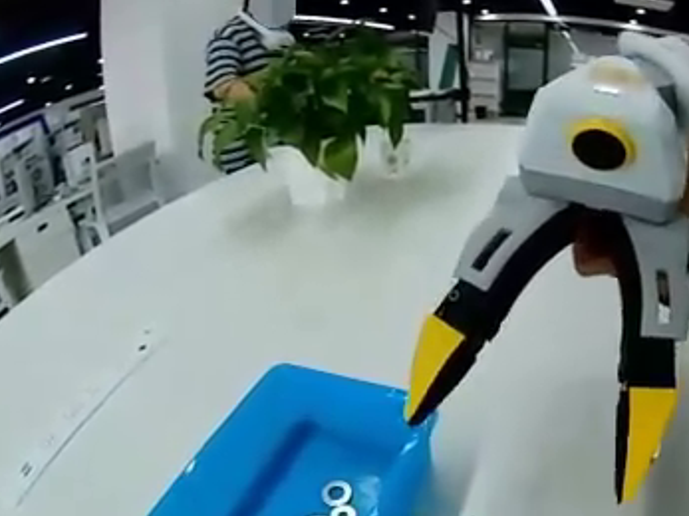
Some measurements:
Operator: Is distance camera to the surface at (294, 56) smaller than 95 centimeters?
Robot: yes
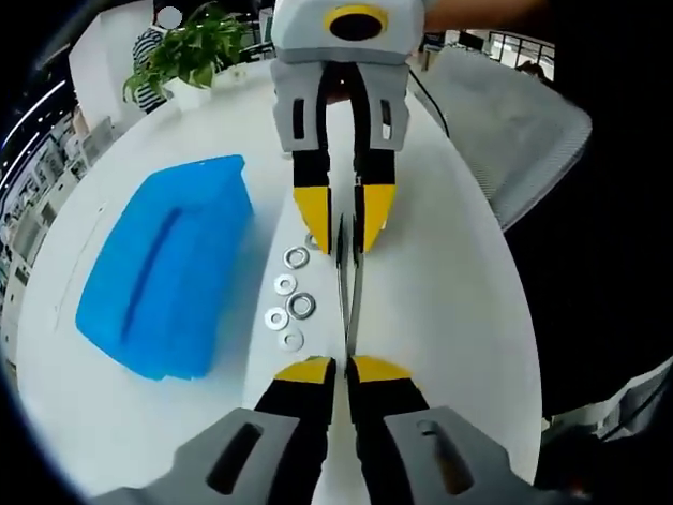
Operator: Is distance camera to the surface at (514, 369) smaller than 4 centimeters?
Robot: no
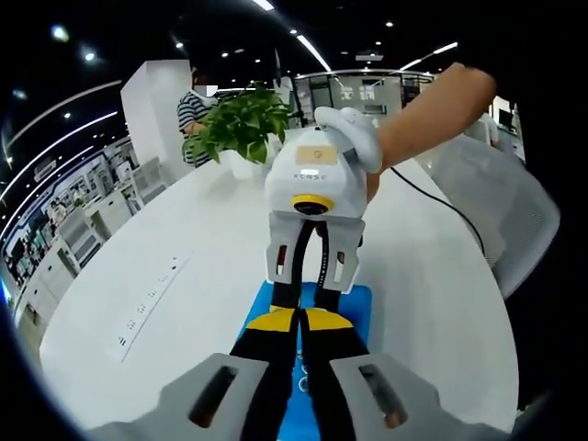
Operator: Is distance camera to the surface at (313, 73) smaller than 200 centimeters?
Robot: no
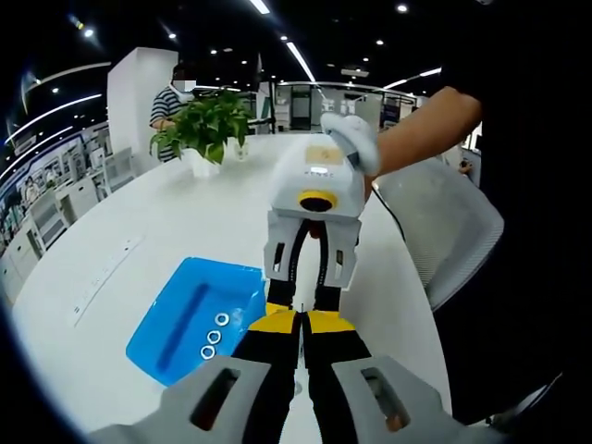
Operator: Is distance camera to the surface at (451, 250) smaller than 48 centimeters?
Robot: yes
